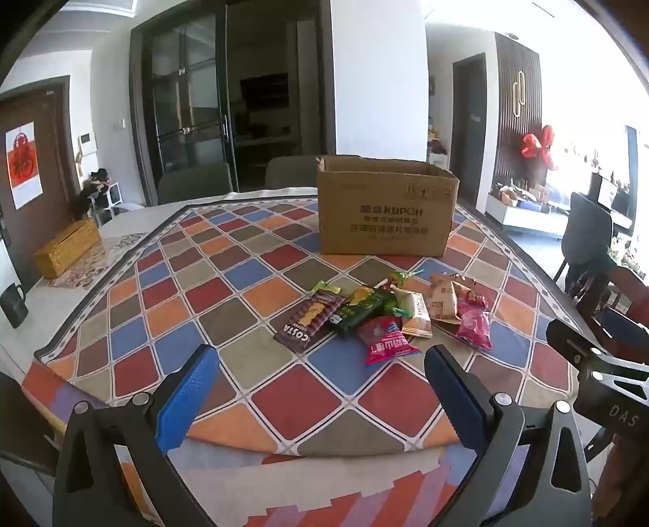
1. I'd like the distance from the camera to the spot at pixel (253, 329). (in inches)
11.8 inches
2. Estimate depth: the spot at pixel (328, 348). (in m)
0.273 metres
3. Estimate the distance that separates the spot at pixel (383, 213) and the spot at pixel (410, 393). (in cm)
27.2 centimetres
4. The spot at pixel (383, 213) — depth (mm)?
381 millimetres
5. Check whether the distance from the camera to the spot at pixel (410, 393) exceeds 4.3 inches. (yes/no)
Yes
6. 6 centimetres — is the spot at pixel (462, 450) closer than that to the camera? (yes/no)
No
